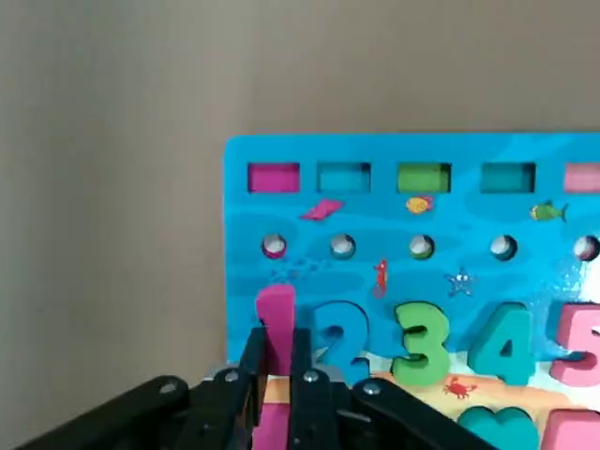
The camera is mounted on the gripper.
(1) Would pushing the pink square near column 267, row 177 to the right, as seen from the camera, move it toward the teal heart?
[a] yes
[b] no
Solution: a
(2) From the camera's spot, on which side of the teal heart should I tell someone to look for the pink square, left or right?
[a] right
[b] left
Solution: b
